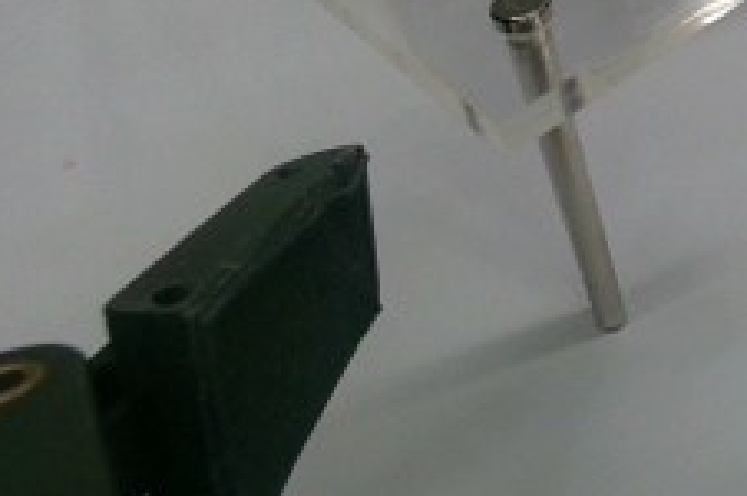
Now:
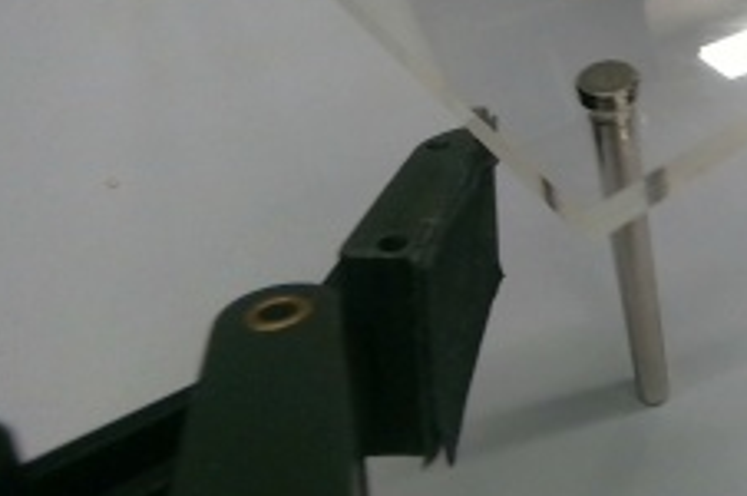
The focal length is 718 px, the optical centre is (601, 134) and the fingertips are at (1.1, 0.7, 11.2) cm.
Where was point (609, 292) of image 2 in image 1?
[555, 219]
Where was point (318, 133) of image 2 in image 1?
[276, 103]
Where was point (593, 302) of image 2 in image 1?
[544, 238]
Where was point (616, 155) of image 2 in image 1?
[537, 74]
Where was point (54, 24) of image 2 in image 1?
out of view
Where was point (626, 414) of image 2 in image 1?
[582, 342]
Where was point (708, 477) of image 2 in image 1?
[667, 394]
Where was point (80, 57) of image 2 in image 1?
[28, 44]
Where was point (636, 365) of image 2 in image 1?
[589, 291]
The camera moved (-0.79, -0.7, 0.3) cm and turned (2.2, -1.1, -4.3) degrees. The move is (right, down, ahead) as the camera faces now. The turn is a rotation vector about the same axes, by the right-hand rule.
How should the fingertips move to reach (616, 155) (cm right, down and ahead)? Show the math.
Match in image 1: (537, 74)
Lens distortion: small
Corrected for the turn = (537, 74) rotated by (-2.2, 1.1, 4.3) degrees = (555, 98)
Disparity in x = 555 − 616 = -61 px
Pixels from centre = 555 − 601 = -46 px
Depth = (focal length × move right − pixels from centre × move ahead) / disparity = (718 × (-0.79) − (-46) × 0.3) / (-61) = (-567.22 − (-13.8)) / (-61) = -553.42 / (-61) = 9.1 cm
Right of the camera = (x − centre x) × depth / focal length = (616 − 601) × 9.1 / 718 = 0.2 cm
Down from the camera = (y − centre y) × depth / focal length = (155 − 134) × 9.1 / 718 = 0.3 cm
Offset = (right, down, depth) − fingertips = (0.2, 0.3, 9.1) − (1.1, 0.7, 11.2) = (-0.9, -0.4, -2.1) cm
Between the fingers? maybe
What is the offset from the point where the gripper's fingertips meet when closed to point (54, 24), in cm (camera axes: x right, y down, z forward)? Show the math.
Match in image 1: out of view, so can't triangulate
Depth ≈ 18.3 cm
Right of the camera ≈ -14.1 cm
Down from the camera ≈ -2.8 cm
Offset = (right, down, depth) − fingertips = (-14.1, -2.8, 18.3) − (1.1, 0.7, 11.2) = (-15.2, -3.5, 7.1) cm
Between the fingers? no
